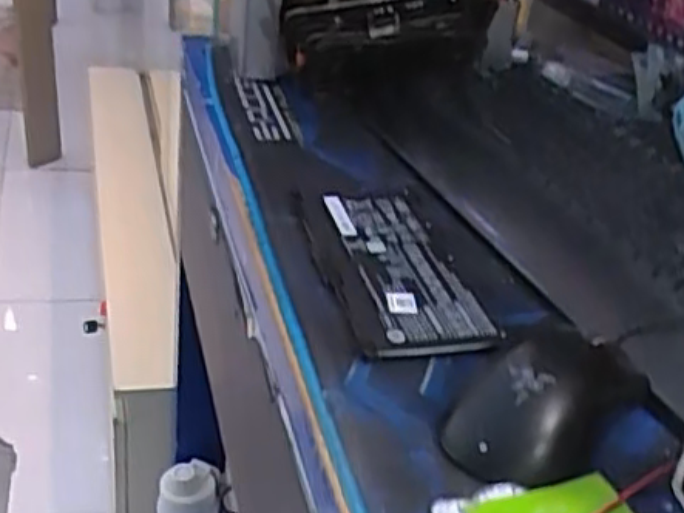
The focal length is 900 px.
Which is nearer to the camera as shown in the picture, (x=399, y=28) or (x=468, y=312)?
(x=468, y=312)

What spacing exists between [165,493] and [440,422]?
766mm

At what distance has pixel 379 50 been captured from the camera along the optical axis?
2.682 ft

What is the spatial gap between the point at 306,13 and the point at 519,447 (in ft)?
1.599

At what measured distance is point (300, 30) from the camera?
0.790 m

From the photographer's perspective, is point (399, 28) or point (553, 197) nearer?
point (553, 197)

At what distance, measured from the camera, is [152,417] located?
1.243 metres

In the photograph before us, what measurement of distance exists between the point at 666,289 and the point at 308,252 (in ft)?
0.751

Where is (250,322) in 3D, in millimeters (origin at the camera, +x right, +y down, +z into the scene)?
(-60, 44, 596)

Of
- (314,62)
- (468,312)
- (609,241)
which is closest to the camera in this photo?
(468,312)

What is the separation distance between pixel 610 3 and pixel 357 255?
1.500ft

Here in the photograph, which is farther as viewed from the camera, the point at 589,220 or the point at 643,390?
the point at 589,220

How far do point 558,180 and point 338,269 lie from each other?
18.6 cm

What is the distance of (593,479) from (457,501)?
67 mm

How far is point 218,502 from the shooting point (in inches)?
42.93

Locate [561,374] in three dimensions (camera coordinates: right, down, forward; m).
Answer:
(0.107, 0.058, 0.434)

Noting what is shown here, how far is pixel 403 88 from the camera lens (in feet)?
2.810

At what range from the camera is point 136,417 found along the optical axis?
1.249 metres

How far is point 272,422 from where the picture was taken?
1.060 metres

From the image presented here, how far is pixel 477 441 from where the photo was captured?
417 millimetres

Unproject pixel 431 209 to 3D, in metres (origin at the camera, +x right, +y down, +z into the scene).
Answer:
(0.065, -0.033, 0.651)

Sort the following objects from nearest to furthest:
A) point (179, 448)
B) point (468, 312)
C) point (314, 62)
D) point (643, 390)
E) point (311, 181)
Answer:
point (643, 390) → point (468, 312) → point (311, 181) → point (314, 62) → point (179, 448)

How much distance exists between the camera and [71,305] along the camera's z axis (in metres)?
1.921
